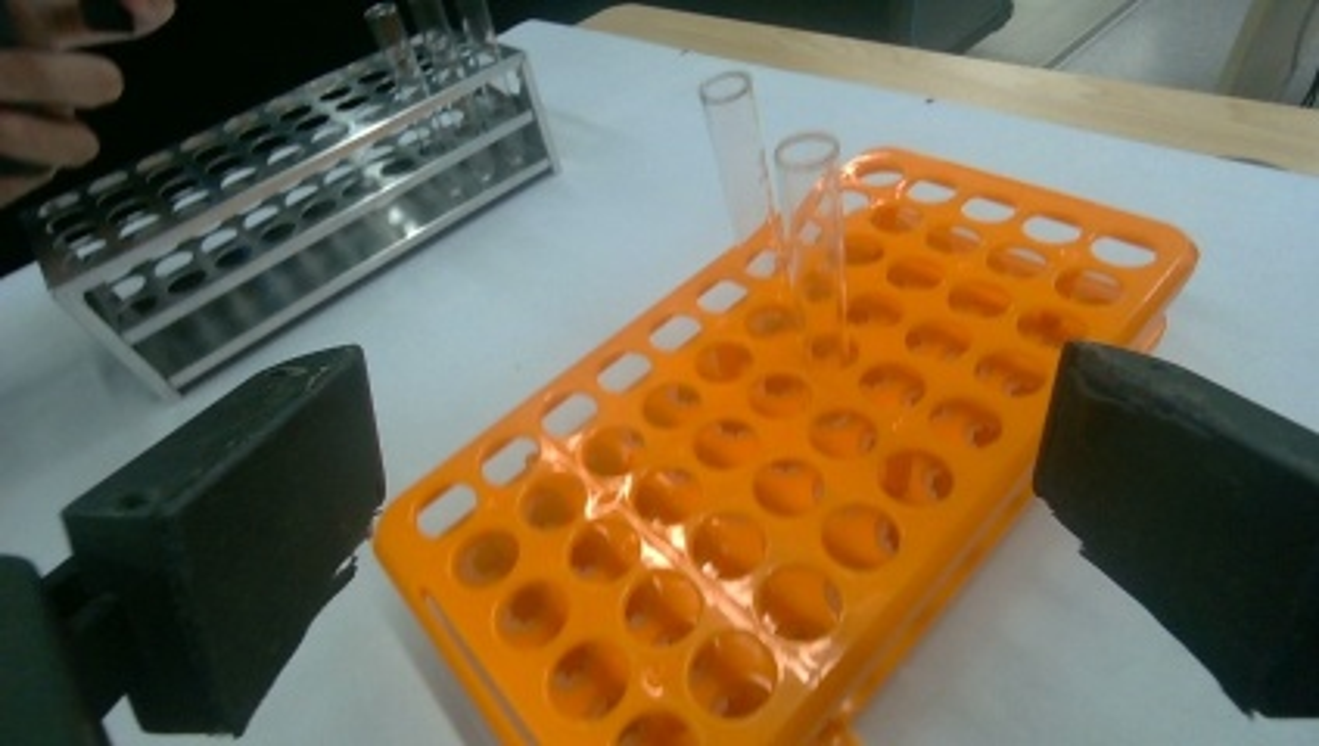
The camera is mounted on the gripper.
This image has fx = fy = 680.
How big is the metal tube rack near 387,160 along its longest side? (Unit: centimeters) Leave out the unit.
24.1
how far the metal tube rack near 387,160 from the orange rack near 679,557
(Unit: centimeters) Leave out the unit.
29.4
